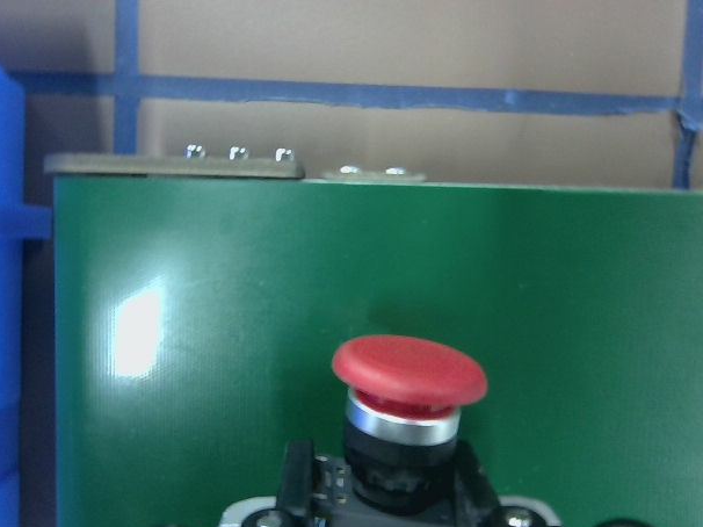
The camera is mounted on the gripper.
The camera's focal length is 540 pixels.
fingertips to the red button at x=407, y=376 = 46 millimetres
